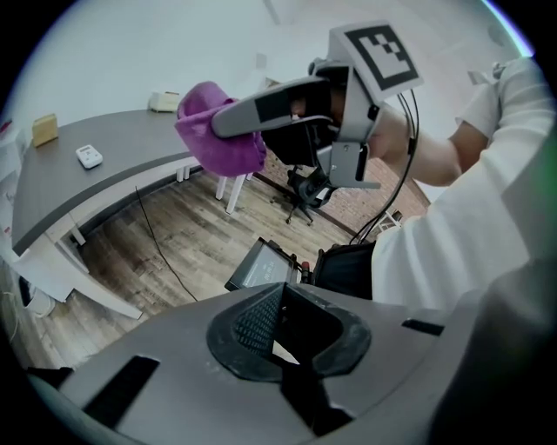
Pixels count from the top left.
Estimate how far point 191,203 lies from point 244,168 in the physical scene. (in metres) 1.305
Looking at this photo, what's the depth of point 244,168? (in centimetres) 11.9
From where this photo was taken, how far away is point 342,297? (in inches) 2.6
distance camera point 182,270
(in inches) 28.3
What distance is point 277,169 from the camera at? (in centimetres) 204.0
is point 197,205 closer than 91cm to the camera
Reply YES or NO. NO.
